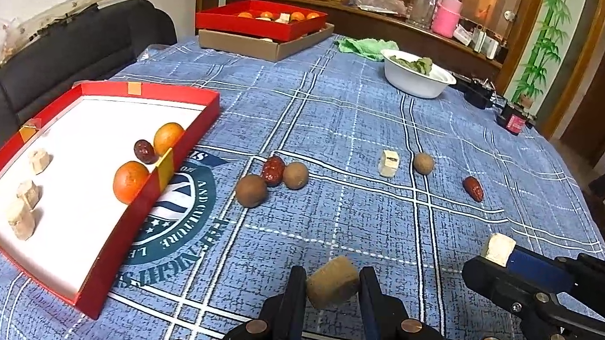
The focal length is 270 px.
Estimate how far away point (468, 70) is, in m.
0.727
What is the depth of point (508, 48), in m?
0.631
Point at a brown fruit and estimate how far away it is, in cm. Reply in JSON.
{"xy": [251, 188], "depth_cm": 19.1}
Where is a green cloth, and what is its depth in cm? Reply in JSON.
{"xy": [369, 48], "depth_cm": 55.0}
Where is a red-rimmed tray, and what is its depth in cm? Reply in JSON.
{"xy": [224, 19], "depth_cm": 41.7}
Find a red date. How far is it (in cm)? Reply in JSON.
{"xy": [273, 170], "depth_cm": 21.7}
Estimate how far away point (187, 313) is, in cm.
13.9
